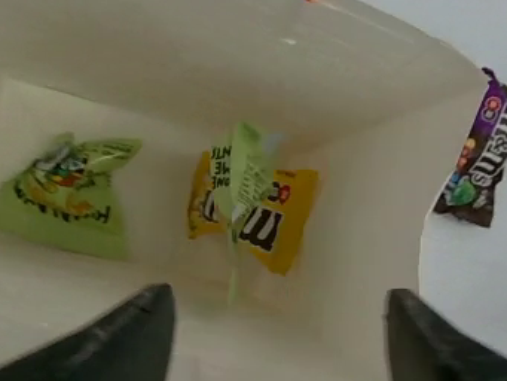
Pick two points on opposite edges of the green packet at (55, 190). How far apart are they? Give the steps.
Real size ≈ 7.6 cm
Endpoints: (2, 184), (118, 198)
Apparent size = √((118 - 2)² + (198 - 184)²) = 117 px
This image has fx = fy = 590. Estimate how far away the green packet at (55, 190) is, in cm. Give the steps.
Distance from the camera = focal length × real size / apparent size = 590 × 7.6 / 117 = 38.3 cm
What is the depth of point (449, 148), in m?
0.204
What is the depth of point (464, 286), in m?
0.496
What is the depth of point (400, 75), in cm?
21.8
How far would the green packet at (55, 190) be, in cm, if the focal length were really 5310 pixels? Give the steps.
Distance from the camera = focal length × real size / apparent size = 5310 × 7.6 / 117 = 344.9 cm
